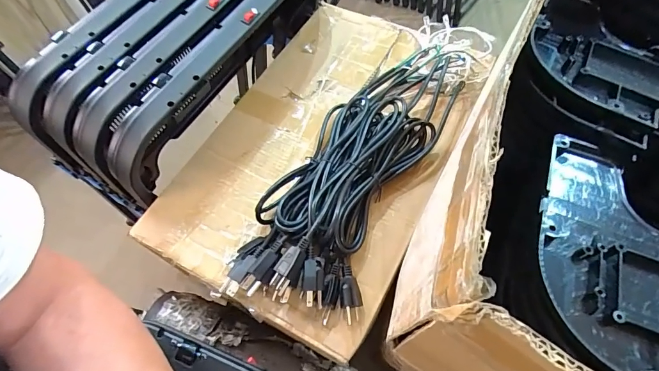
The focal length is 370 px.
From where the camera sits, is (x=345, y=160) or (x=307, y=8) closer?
(x=345, y=160)

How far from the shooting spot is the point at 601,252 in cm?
25.9

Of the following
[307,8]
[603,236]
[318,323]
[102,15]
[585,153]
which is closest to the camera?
[603,236]

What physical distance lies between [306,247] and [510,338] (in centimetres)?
27.5

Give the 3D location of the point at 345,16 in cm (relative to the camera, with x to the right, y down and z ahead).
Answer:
(3.1, -32.0, 69.6)

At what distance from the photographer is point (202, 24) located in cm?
54.4

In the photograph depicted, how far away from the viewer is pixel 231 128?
0.576 m

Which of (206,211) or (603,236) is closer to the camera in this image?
(603,236)

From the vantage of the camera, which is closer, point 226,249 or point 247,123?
point 226,249

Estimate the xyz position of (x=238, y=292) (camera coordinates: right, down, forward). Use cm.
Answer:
(-11.2, 13.2, 45.2)

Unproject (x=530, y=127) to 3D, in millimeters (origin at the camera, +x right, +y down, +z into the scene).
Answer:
(180, -52, 330)

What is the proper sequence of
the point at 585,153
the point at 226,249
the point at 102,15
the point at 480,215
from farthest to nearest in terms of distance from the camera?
1. the point at 102,15
2. the point at 226,249
3. the point at 585,153
4. the point at 480,215

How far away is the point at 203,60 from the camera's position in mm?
506

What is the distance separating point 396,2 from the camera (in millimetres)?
2028

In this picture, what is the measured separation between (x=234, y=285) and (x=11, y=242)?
0.223 m

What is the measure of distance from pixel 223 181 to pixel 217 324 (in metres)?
0.201

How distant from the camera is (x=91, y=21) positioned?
546 millimetres

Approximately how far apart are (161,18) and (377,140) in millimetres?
375

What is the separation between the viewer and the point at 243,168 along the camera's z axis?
55.1 centimetres

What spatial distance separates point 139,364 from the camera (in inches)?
12.94

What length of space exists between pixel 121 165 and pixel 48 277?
0.665 feet

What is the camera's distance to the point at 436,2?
2080 millimetres

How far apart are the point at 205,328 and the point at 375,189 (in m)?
0.301
